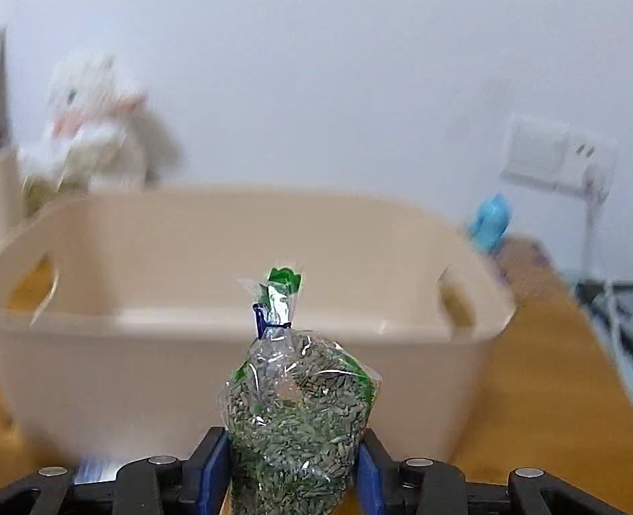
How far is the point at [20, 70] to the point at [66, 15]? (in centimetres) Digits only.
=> 12.7
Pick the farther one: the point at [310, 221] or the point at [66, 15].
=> point at [66, 15]
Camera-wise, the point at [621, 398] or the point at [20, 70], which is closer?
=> point at [621, 398]
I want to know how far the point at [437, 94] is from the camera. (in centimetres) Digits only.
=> 65.3
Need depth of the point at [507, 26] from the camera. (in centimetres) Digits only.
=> 59.9
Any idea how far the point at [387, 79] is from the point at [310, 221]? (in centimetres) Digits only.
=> 34.4
